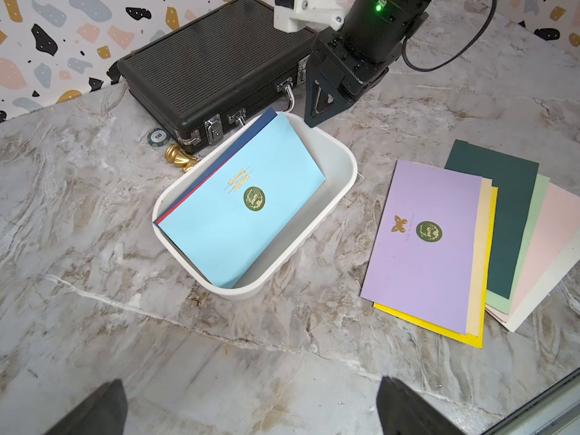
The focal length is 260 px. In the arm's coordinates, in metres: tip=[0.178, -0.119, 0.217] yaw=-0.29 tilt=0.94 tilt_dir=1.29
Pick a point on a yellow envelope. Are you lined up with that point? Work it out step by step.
Yellow envelope: at (474, 340)
Spot straight below the gripper: (255, 391)
Error right in the image ~ 0.245 m
Error up in the image ~ 0.047 m
Image right, in the arm's axes = (cos(yaw), sin(yaw)) = (cos(-0.29), sin(-0.29)) = (0.958, -0.286)
Image up, in the arm's axes = (-sin(yaw), cos(yaw)) = (0.286, 0.958)
Move = error right * image right + error up * image up = 0.245 * (0.958, -0.286) + 0.047 * (0.286, 0.958) = (0.248, -0.025) m
New position = tip + move = (0.178, -0.119) + (0.248, -0.025) = (0.426, -0.144) m
Distance to move = sqrt(0.248**2 + (-0.025)**2) = 0.249 m
Lined up (within 0.02 m)? 0.249 >= 0.02, so no
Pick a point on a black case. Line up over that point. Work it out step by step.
Black case: at (210, 72)
Spot straight below the gripper: (255, 391)
Error right in the image ~ -0.064 m
Error up in the image ~ 0.406 m
Image right, in the arm's axes = (cos(yaw), sin(yaw)) = (cos(-0.29), sin(-0.29)) = (0.958, -0.286)
Image up, in the arm's axes = (-sin(yaw), cos(yaw)) = (0.286, 0.958)
Move = error right * image right + error up * image up = -0.064 * (0.958, -0.286) + 0.406 * (0.286, 0.958) = (0.055, 0.407) m
New position = tip + move = (0.178, -0.119) + (0.055, 0.407) = (0.233, 0.288) m
Distance to move = sqrt(0.055**2 + 0.407**2) = 0.411 m
Lined up before moving (within 0.02 m)? 0.411 >= 0.02, so no
